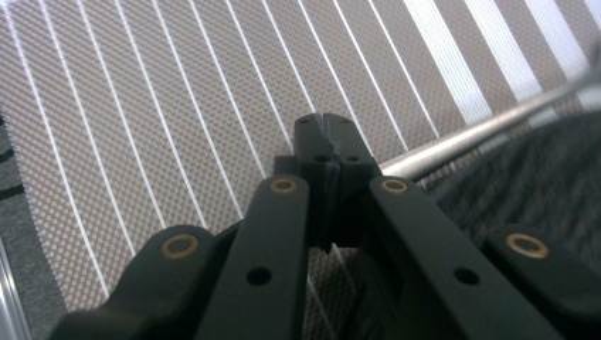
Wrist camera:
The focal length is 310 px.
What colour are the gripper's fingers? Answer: Black
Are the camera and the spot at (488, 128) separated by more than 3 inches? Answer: Yes
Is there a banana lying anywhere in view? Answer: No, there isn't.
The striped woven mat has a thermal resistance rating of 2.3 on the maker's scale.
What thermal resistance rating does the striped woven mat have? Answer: 2.3 on the maker's scale
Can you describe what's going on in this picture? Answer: A black gripper reaches down over a woven, striped mat in grey-brown and white. A thin metal rod runs diagonally from near the gripper's tips toward the upper right, and some dark fabric lies at the right.
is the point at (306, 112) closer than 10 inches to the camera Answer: Yes
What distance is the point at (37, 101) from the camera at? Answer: ~4.3 inches
